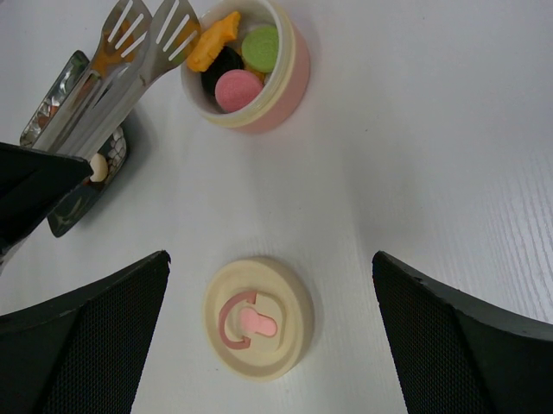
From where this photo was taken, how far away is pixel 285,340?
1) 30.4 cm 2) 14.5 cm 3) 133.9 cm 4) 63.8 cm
1
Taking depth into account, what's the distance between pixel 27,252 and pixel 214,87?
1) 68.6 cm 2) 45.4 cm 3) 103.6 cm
2
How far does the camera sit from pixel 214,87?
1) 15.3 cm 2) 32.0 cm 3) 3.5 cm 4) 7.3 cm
2
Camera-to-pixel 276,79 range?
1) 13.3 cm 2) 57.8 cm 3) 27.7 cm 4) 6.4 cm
3
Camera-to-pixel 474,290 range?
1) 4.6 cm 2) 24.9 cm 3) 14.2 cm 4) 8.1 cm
2
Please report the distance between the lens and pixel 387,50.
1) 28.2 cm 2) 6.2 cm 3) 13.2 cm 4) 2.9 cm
1
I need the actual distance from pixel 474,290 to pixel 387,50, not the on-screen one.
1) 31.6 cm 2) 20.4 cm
2
